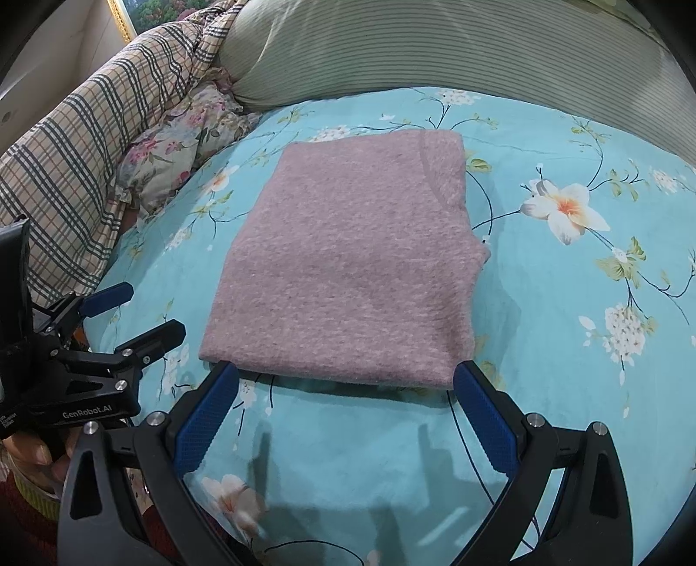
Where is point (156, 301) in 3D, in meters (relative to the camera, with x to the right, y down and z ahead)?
(-0.264, 0.024, 0.301)

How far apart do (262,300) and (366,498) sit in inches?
6.85

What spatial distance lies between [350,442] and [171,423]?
0.133 metres

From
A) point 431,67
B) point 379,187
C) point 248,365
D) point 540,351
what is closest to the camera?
point 540,351

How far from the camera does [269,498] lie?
0.147 m

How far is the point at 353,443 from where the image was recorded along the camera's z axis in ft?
0.536

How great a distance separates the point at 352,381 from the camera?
17.4 centimetres

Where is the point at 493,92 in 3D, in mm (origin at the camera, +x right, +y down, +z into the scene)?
(283, -371, 352)

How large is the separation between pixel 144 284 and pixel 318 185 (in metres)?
0.311

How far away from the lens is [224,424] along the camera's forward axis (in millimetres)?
195

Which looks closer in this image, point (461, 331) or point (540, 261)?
point (461, 331)

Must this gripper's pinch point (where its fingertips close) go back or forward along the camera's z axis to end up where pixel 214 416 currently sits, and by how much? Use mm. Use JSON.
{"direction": "back", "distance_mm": 43}

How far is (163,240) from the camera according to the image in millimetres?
384

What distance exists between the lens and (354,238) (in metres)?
0.230

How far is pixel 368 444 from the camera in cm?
16.0

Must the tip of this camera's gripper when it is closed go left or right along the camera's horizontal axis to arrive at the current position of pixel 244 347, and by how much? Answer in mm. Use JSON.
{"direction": "left", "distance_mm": 82}

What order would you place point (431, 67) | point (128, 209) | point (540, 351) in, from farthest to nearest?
point (128, 209), point (431, 67), point (540, 351)

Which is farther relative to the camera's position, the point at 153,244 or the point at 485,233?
the point at 153,244

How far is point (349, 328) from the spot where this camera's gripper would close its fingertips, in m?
0.059

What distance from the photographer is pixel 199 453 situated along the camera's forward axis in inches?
2.71

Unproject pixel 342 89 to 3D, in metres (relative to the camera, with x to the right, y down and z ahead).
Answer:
(-0.008, -0.441, 0.482)

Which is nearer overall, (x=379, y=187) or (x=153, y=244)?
(x=379, y=187)

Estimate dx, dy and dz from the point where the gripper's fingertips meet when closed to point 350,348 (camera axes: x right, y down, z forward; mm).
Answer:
(2, 7, 49)

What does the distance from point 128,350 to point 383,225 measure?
0.211 m

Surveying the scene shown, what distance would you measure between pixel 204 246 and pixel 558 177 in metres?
0.496

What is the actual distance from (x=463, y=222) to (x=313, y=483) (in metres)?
0.231

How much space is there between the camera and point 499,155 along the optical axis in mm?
293
